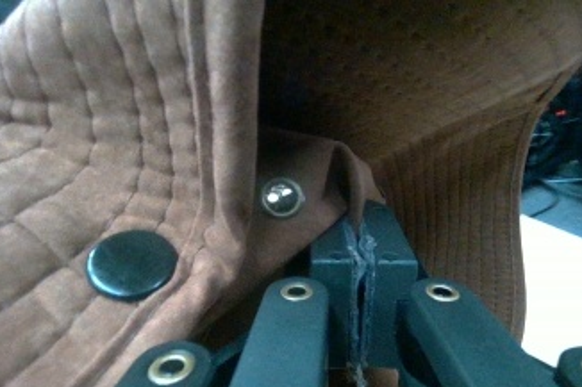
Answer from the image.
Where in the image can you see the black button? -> (131,263)
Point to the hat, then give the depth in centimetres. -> (65,161), 10.8 centimetres
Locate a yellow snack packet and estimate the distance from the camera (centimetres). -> Not found.
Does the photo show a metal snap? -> Yep.
